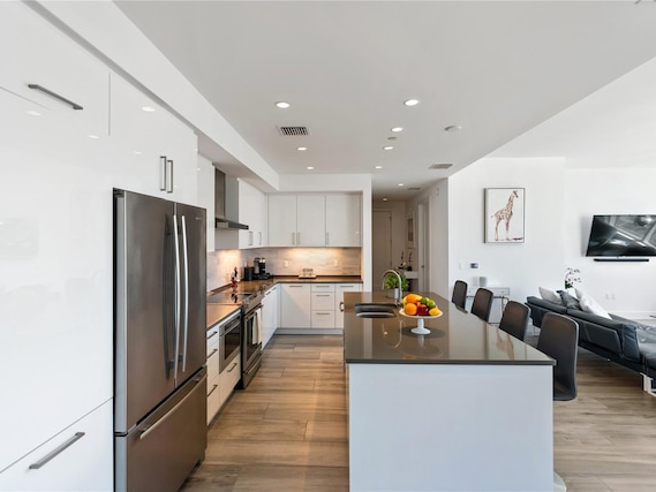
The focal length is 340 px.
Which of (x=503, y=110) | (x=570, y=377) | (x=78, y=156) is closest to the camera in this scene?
(x=78, y=156)

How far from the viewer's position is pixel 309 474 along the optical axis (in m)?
2.20

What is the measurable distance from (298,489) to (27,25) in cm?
254

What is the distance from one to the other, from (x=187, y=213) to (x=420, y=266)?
644 cm

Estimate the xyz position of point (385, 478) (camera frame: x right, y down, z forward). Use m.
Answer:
(0.30, 1.21, 1.74)

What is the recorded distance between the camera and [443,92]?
8.00 ft

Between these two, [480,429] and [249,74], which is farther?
[249,74]

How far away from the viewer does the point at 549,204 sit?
557cm

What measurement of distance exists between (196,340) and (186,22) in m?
1.76

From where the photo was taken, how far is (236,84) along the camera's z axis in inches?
90.0

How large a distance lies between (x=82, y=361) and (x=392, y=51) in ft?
6.93

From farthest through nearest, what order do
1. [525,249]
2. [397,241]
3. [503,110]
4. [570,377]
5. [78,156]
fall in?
[397,241], [525,249], [503,110], [570,377], [78,156]

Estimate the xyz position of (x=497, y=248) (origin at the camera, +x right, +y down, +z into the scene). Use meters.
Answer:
(2.85, 0.04, 5.65)

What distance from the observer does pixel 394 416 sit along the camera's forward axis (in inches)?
69.0

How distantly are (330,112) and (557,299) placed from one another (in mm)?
4222

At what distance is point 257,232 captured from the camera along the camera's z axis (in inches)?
210

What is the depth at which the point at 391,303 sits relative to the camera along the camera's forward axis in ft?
11.1

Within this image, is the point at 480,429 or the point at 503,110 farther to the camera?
the point at 503,110

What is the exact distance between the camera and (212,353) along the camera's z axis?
266 centimetres

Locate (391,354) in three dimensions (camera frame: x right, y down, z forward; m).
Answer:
(0.34, 0.59, 1.83)

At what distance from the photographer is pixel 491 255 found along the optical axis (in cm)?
566

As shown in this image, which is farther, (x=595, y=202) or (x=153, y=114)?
(x=595, y=202)

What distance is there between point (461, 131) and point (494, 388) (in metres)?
2.48
